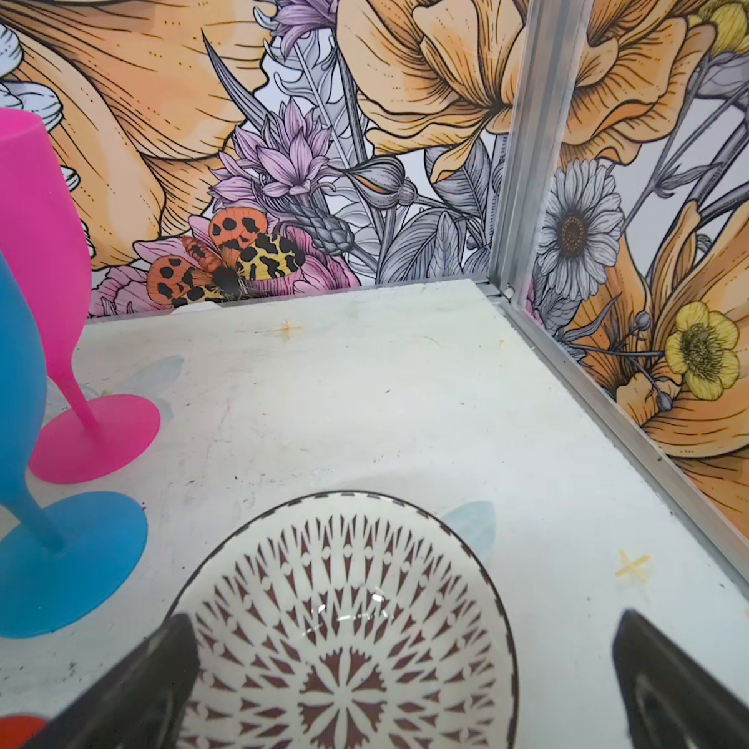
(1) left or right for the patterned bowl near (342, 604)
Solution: Left
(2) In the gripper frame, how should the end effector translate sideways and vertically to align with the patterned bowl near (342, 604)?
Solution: Left by 2.4cm, down by 6.9cm
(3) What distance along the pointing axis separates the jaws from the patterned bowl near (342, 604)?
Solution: 6.3cm
